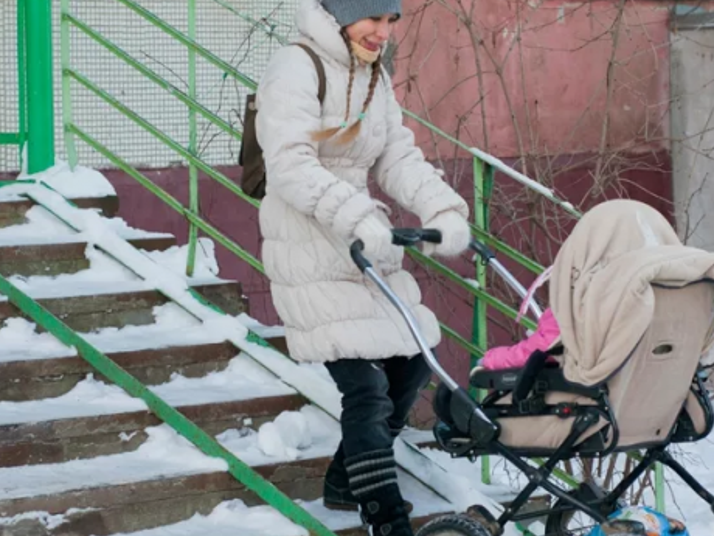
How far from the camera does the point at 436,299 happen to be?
8.37 metres

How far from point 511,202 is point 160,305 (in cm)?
207

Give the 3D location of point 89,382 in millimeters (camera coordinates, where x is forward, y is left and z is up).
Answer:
(5193, 915, -392)

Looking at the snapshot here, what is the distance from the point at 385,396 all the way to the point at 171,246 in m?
1.95

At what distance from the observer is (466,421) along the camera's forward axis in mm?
4364

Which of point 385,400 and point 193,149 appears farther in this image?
point 193,149

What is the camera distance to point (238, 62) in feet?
26.4

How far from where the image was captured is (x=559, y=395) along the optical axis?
4.25 metres

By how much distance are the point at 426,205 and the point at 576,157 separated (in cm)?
480

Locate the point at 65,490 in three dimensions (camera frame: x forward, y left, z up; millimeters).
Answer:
(4487, 859, -655)

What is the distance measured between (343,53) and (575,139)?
4949mm

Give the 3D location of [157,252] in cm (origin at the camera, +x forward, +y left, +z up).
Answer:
(617, 81, 6)

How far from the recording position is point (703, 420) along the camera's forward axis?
14.4 feet

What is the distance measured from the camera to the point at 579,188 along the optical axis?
9337mm

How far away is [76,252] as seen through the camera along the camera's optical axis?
5.89 metres

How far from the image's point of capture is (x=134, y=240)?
20.1 feet

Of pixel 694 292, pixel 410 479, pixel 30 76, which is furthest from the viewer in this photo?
pixel 30 76

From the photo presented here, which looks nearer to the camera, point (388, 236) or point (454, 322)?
point (388, 236)

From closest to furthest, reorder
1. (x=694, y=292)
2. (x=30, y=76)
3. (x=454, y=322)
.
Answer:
(x=694, y=292), (x=30, y=76), (x=454, y=322)

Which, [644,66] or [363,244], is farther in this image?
[644,66]

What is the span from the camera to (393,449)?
16.2 feet

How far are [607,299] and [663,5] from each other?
614cm

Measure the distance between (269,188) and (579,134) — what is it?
5054 millimetres
